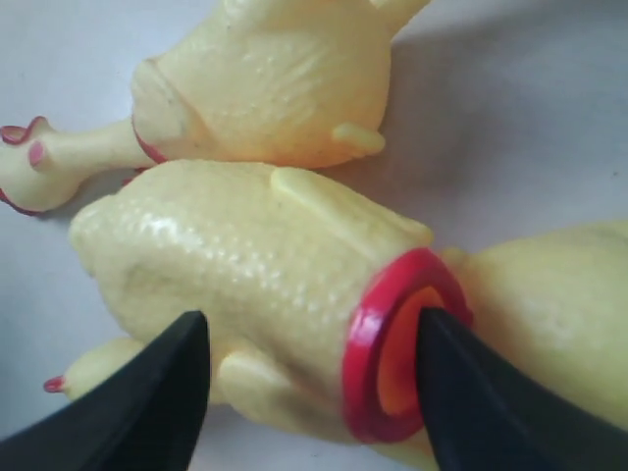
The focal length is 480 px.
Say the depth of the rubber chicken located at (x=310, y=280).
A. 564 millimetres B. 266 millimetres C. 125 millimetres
C
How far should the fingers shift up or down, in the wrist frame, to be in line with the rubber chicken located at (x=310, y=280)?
12 millimetres up
